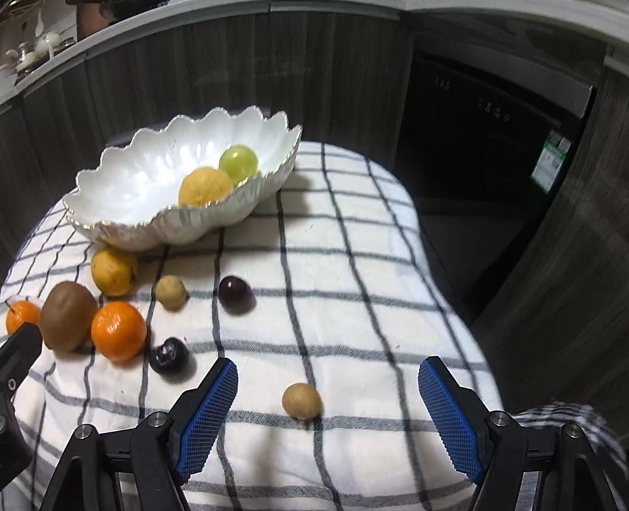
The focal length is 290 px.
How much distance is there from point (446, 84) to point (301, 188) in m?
0.475

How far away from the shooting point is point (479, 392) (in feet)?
0.533

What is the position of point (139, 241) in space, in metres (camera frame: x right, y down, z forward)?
(-0.149, -0.016, 0.211)

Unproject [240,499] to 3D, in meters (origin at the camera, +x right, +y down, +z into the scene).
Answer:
(-0.045, 0.137, 0.114)

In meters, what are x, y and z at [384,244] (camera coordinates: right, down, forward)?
(0.067, -0.011, 0.273)

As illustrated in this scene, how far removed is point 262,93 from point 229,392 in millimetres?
850

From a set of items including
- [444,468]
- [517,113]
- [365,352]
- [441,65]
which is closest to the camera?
[444,468]

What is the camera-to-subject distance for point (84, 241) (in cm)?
27.9

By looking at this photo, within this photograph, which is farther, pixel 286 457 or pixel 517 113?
pixel 517 113

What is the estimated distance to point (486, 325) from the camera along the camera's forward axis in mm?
466

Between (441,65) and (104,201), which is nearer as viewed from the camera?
(104,201)

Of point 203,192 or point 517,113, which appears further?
point 517,113

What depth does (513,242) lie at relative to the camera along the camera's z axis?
39.1 centimetres

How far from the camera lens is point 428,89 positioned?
0.604 metres

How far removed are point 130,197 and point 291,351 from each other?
308mm

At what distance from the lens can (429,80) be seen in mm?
582

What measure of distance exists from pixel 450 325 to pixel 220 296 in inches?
7.19

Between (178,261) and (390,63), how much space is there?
2.664ft

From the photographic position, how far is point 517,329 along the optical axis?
14.75 inches

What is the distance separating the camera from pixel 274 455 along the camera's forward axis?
0.453 ft

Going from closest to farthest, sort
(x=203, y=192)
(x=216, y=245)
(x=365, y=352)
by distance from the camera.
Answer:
(x=365, y=352), (x=203, y=192), (x=216, y=245)

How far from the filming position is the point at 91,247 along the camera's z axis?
27.0cm

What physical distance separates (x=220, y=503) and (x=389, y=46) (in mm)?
975
